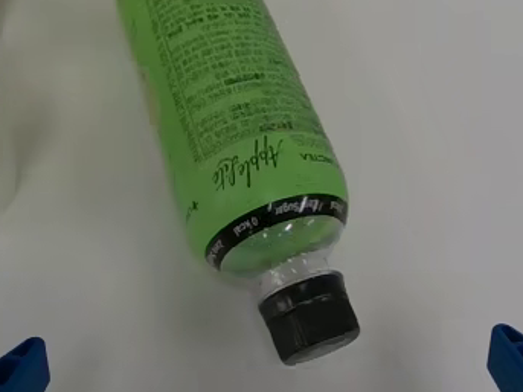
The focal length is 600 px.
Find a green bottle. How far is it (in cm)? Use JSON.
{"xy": [249, 168], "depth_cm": 20.4}
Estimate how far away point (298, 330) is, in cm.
19.9
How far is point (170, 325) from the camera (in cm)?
23.6
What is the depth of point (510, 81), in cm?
33.1
